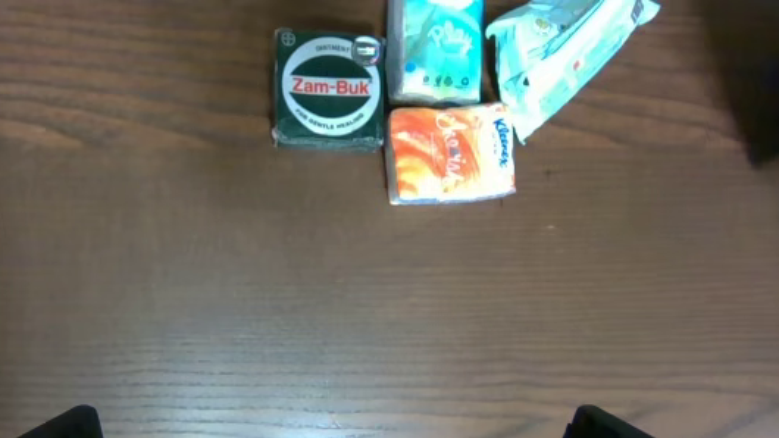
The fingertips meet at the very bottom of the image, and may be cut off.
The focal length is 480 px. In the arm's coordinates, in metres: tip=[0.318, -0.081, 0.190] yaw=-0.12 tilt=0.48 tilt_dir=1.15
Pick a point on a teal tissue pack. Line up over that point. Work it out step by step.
Teal tissue pack: at (434, 31)
Going straight down, the gripper lands at: (279, 319)
Offset right in the picture ≈ 0.083 m
Offset up in the picture ≈ 0.166 m
Picture right, in the arm's axes = (cos(yaw), sin(yaw)) = (cos(-0.12), sin(-0.12)) = (0.993, -0.120)
Picture up, in the arm's axes = (-sin(yaw), cos(yaw)) = (0.120, 0.993)
Move = offset right × picture right + offset up × picture up = 0.083 × (0.993, -0.120) + 0.166 × (0.120, 0.993) = (0.102, 0.155) m
Goal = tip + move = (0.318, -0.081) + (0.102, 0.155) = (0.420, 0.074) m
Length of the move = √(0.102² + 0.155²) = 0.186 m
Lined up already (within 0.02 m)? 0.186 ≥ 0.02, so no
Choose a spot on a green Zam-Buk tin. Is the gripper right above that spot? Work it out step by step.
Green Zam-Buk tin: at (329, 63)
Going straight down, the gripper lands at: (279, 319)
Offset right in the picture ≈ 0.025 m
Offset up in the picture ≈ 0.148 m
Picture right, in the arm's axes = (cos(yaw), sin(yaw)) = (cos(-0.12), sin(-0.12)) = (0.993, -0.120)
Picture up, in the arm's axes = (-sin(yaw), cos(yaw)) = (0.120, 0.993)
Move = offset right × picture right + offset up × picture up = 0.025 × (0.993, -0.120) + 0.148 × (0.120, 0.993) = (0.043, 0.144) m
Goal = tip + move = (0.318, -0.081) + (0.043, 0.144) = (0.361, 0.063) m
Length of the move = √(0.043² + 0.144²) = 0.150 m
Lined up (within 0.02 m)? 0.150 ≥ 0.02, so no
